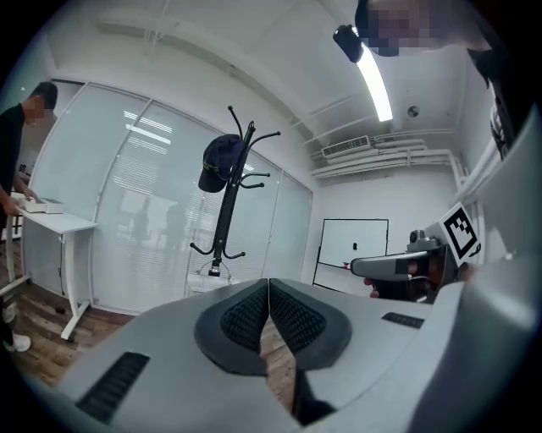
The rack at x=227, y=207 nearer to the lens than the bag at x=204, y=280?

no

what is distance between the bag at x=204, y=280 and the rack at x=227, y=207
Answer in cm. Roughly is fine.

30cm

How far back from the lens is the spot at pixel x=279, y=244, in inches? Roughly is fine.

85in

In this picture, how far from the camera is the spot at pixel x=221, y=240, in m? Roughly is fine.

0.49m

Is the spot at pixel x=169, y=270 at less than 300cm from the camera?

yes

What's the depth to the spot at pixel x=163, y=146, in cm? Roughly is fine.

104cm

